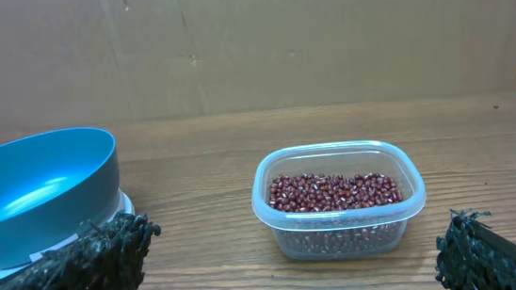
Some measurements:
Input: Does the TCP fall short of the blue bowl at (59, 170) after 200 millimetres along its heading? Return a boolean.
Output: true
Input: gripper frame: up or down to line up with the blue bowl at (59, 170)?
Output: down
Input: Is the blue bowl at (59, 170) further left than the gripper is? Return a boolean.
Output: true
